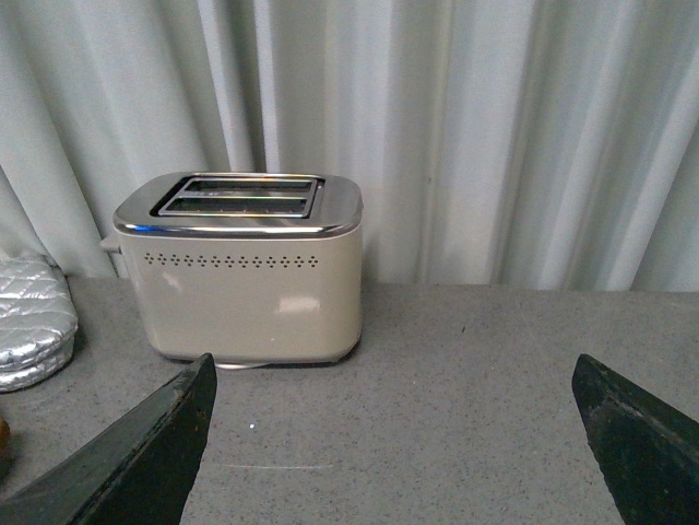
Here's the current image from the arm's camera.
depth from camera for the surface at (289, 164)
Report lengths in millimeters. 603 millimeters
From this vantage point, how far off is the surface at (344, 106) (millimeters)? 581 millimeters
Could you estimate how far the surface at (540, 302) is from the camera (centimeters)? 61.5 centimeters
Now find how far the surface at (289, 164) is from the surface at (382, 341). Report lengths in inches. 10.7 inches
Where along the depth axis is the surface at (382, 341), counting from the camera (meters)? 0.537 meters
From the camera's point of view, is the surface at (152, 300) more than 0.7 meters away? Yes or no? no
